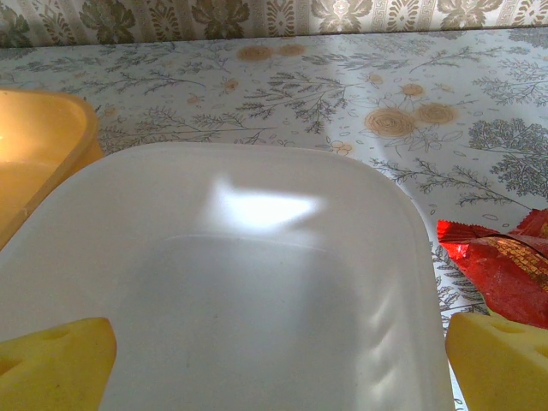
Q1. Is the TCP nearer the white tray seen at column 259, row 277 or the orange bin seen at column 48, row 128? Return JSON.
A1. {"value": "white tray"}

